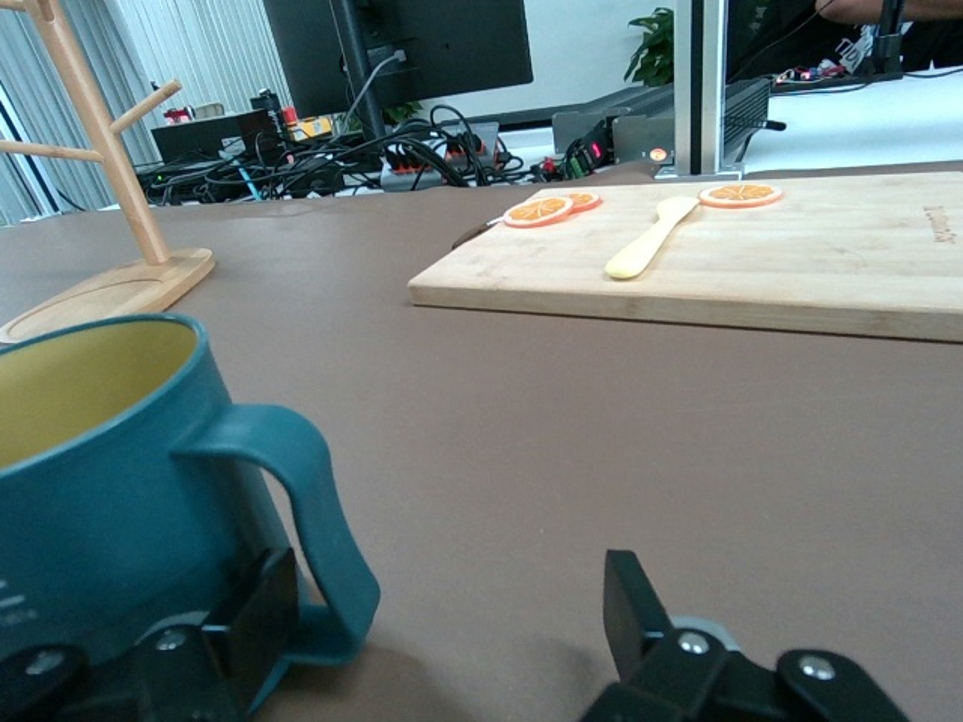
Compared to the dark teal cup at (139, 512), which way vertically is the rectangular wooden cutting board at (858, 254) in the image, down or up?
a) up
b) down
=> a) up
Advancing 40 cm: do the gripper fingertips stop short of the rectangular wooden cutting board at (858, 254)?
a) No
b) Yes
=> a) No
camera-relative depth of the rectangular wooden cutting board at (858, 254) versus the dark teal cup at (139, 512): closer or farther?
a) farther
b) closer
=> a) farther
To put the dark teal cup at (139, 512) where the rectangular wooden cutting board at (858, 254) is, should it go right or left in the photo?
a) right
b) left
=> a) right
